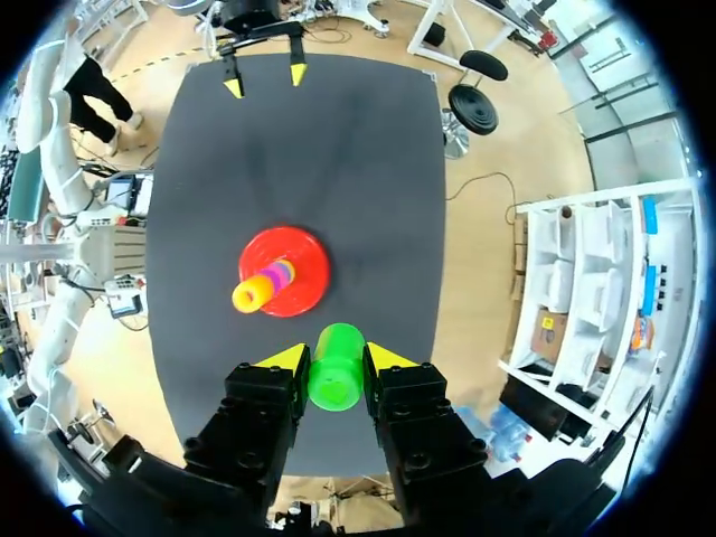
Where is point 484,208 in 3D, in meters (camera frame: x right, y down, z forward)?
(0.880, -0.330, 1.273)

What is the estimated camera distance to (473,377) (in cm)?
133.4

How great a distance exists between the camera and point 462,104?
0.871m

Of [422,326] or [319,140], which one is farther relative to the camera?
[422,326]

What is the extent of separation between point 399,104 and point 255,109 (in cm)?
33.0

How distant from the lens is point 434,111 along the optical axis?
461 millimetres

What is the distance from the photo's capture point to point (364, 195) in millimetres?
457

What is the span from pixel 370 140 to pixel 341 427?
66.9 cm

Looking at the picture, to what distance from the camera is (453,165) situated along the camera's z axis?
1.240m

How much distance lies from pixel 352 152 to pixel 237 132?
0.257m

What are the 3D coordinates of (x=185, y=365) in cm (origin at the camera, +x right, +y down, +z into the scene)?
(-38.1, 24.9, 43.2)

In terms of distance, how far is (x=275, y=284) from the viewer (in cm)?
26.9

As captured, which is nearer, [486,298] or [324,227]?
[324,227]

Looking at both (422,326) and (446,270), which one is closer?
(422,326)

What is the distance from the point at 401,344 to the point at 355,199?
318mm

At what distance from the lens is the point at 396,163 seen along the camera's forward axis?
46.0 centimetres

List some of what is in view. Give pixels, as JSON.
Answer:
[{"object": "green cylinder", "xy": [333, 386]}]

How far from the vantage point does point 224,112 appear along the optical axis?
1.352 ft
